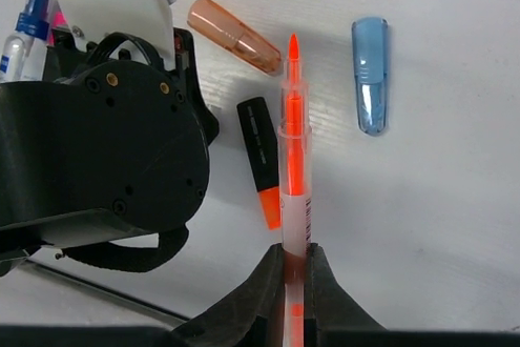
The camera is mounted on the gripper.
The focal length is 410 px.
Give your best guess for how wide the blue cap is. About 0.9 in.
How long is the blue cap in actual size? It measures roughly 3.4 in.
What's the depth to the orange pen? Approximately 4.6 in.
